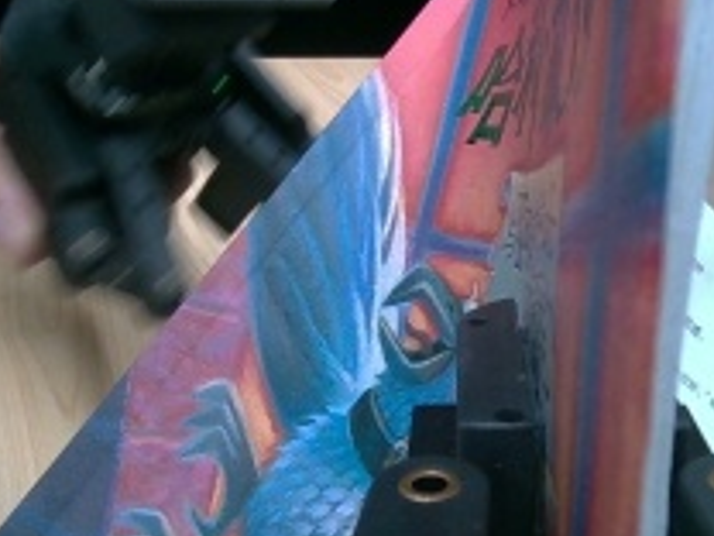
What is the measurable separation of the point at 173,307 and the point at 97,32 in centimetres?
7.4

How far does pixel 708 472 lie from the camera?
0.07 metres

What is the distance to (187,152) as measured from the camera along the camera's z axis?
25.9cm

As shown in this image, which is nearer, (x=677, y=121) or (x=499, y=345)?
(x=677, y=121)

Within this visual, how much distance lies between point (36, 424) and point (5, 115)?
126 mm

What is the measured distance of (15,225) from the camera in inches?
9.25

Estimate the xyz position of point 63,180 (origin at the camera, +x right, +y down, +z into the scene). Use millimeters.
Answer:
(-77, -23, 216)

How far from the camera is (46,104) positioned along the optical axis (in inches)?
8.67

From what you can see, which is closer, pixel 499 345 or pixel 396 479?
pixel 396 479

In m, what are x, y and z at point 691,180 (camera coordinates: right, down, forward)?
(0.024, -0.006, 0.050)

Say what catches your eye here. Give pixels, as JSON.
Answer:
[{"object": "cover", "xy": [355, 362]}]

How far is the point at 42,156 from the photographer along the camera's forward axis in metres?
0.22

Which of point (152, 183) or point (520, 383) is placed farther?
point (152, 183)

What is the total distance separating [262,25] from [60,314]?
0.607 feet

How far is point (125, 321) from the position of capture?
1.140ft

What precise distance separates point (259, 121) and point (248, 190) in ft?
0.08

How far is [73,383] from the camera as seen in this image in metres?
0.32

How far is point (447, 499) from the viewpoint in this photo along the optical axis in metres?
0.07
